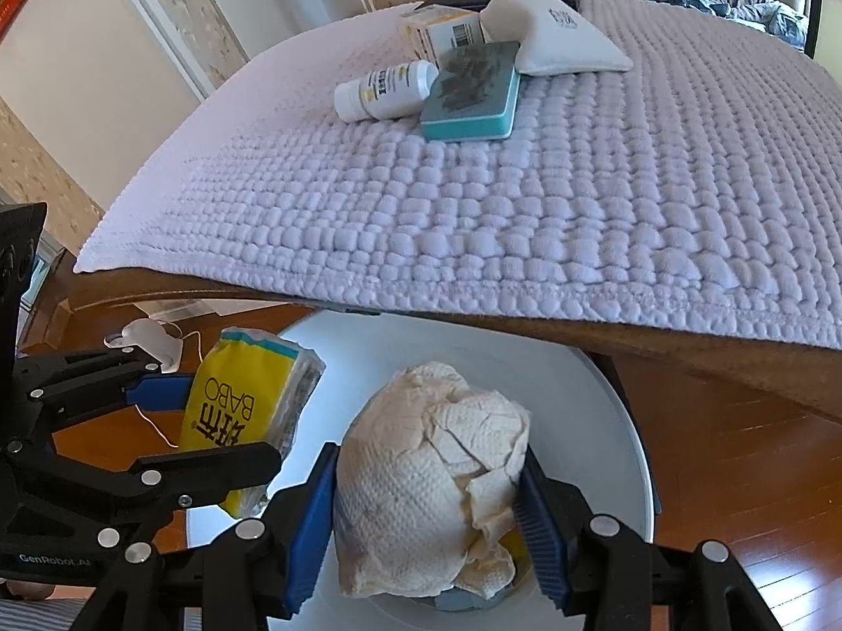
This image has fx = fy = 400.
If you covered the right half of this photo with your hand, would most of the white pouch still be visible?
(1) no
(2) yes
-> 1
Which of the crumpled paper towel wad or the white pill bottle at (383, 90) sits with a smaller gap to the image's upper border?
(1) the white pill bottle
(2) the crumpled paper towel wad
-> 1
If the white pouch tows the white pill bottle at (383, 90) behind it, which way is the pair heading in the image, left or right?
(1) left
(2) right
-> 2
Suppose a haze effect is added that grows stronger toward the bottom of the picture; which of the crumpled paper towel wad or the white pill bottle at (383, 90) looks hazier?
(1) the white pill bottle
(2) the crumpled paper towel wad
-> 2
